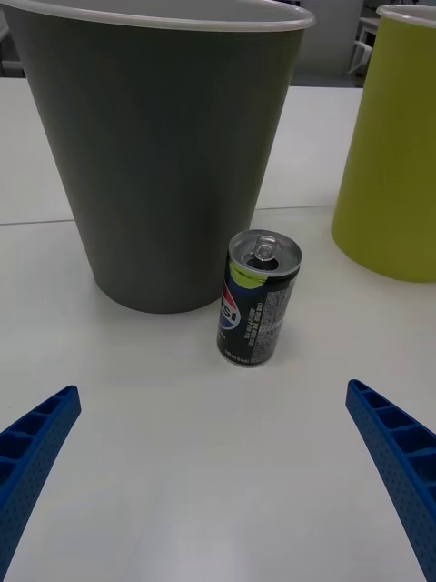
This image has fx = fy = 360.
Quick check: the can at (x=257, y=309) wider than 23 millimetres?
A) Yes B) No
A
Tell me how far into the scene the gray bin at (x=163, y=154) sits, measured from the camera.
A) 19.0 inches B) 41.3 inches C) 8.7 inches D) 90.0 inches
C
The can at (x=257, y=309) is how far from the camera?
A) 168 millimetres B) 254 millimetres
B
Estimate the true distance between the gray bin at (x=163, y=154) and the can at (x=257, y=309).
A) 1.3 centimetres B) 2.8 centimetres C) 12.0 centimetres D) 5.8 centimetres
C
